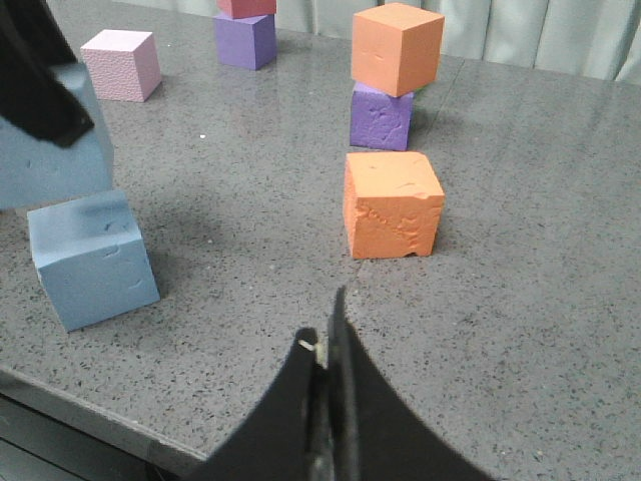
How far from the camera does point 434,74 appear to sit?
485mm

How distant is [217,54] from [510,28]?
395mm

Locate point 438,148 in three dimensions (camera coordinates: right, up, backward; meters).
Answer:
(0.125, 0.083, -0.512)

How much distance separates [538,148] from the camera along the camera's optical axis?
20.34 inches

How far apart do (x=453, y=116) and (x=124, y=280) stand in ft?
1.341

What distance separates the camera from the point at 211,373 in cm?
30.2

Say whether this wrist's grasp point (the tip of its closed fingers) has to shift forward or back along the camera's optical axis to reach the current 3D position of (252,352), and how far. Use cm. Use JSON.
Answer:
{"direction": "forward", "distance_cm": 19.7}

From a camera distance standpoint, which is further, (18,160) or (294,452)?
(18,160)

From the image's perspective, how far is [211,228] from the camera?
0.406 metres

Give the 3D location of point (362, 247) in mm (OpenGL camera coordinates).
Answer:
(34, -14, -372)

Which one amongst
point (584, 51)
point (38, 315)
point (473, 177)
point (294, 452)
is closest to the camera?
point (294, 452)

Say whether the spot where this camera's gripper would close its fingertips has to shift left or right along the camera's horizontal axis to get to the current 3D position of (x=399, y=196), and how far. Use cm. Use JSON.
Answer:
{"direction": "right", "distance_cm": 5.4}

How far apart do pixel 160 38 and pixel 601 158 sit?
2.008 feet

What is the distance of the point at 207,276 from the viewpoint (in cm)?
36.4

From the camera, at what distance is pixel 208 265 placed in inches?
14.71

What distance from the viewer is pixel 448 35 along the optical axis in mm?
702

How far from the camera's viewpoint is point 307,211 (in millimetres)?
426

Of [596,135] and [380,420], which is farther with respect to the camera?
[596,135]

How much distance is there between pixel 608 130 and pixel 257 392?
19.06 inches

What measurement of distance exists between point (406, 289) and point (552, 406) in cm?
11.6

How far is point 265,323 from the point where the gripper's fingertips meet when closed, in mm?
220

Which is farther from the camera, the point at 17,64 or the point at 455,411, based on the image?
the point at 455,411

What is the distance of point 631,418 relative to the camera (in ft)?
0.930

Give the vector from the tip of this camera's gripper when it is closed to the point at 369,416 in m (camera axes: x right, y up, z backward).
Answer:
(0.005, 0.003, 0.040)

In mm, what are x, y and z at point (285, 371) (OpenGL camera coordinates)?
(-6, -26, -91)

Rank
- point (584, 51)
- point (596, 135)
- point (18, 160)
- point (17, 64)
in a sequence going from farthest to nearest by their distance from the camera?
point (584, 51) > point (596, 135) > point (18, 160) > point (17, 64)

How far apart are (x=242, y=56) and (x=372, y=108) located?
254 mm
